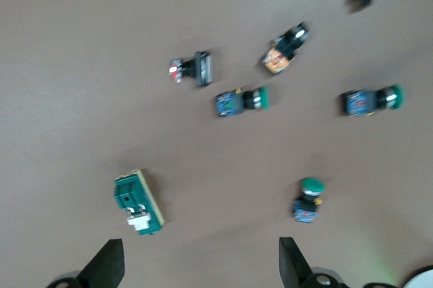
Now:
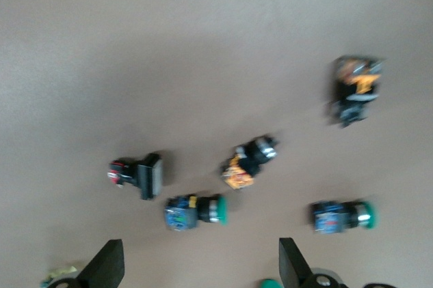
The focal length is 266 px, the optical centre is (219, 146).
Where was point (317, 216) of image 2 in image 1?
[348, 97]
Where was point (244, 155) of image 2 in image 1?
[280, 40]
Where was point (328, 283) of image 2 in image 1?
on the gripper
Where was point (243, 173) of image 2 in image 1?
[280, 55]
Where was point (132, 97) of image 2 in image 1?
[187, 2]
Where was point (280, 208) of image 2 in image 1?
[314, 99]
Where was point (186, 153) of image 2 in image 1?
[231, 50]
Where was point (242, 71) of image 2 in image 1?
out of view
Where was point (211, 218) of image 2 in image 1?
[255, 104]
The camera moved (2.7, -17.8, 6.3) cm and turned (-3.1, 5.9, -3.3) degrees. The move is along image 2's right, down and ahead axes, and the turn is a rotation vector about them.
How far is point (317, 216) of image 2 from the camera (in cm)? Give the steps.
In image 1: (348, 97)
Lens distortion: small
With the camera's turn undone = (348, 97) rotated by (3.1, -5.9, 3.3) degrees = (320, 91)
Parallax in y = 91 - 216 = -125 px
Pixels from centre = 91 - 146 = -55 px
Depth = (focal length * move down - pixels from centre * move ahead) / parallax = (266 * (-17.8) - (-55) * 6.3) / (-125) = (-4734.8 - (-346.5)) / (-125) = -4388.3 / (-125) = 35.1 cm
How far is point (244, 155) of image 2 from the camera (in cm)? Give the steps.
In image 1: (280, 40)
Lens distortion: small
With the camera's turn undone = (280, 40) rotated by (3.1, -5.9, 3.3) degrees = (259, 28)
Parallax in y = 28 - 155 = -127 px
Pixels from centre = 28 - 146 = -118 px
Depth = (focal length * move down - pixels from centre * move ahead) / parallax = (266 * (-17.8) - (-118) * 6.3) / (-127) = (-4734.8 - (-743.4)) / (-127) = -3991.4 / (-127) = 31.4 cm
